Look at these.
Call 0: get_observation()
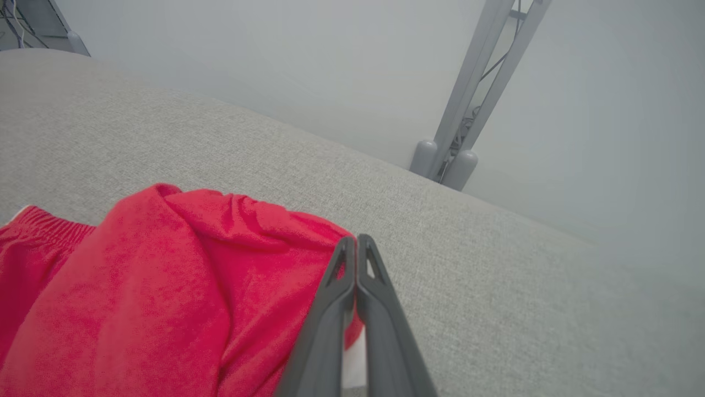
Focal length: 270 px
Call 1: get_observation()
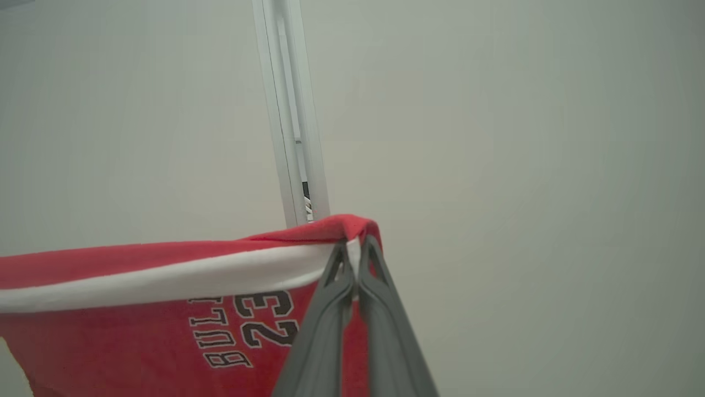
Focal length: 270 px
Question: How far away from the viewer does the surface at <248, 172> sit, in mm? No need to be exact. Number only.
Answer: 460

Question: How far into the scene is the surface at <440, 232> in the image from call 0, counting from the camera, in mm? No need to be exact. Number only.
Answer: 231

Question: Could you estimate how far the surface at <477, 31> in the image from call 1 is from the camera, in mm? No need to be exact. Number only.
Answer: 400

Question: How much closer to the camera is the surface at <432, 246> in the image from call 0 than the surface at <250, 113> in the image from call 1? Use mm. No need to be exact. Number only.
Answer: 229

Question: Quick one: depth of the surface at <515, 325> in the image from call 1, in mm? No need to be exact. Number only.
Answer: 434

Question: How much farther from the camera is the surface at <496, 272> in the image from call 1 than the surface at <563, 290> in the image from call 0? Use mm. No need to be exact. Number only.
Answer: 222

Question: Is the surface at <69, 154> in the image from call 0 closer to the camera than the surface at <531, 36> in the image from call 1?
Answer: Yes.

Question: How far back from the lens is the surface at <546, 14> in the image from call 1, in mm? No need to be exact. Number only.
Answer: 384

